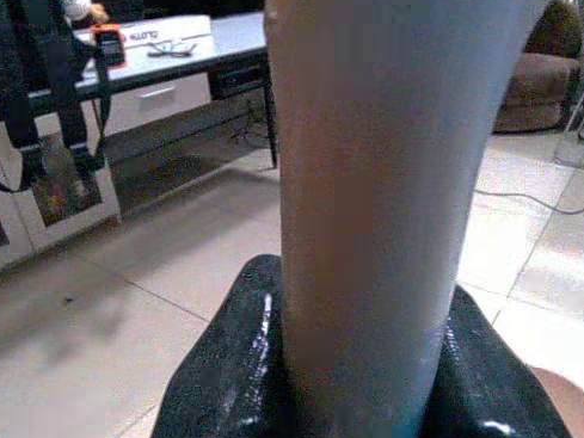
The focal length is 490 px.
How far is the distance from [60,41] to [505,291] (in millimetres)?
1157

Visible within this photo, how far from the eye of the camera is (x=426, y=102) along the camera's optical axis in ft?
0.15

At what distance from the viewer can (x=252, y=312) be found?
67 mm

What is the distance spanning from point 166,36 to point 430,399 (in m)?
1.42

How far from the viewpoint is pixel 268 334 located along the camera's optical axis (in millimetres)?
64

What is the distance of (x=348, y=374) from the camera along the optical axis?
5.5 cm

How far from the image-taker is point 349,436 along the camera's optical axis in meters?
0.06

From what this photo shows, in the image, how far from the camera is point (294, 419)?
6.3 centimetres

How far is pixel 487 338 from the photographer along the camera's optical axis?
0.208 ft

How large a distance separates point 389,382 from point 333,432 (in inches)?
0.43

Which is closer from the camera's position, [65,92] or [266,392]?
[266,392]

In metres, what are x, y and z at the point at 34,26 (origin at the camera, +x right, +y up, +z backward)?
(-0.385, 0.286, -0.739)

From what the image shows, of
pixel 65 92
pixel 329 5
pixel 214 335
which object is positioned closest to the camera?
pixel 329 5

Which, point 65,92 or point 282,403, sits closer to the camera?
point 282,403

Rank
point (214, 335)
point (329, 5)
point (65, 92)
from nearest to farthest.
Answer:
1. point (329, 5)
2. point (214, 335)
3. point (65, 92)

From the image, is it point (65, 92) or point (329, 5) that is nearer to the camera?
point (329, 5)

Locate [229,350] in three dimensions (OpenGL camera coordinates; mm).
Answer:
(-8, -17, -62)

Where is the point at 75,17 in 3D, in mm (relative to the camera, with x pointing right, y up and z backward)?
(-403, 376, -924)

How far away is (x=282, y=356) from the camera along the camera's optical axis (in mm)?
63

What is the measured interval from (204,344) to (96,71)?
37.33 inches

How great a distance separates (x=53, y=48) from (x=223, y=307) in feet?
2.71

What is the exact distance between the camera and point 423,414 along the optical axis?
62 mm

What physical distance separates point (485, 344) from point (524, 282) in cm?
139.0
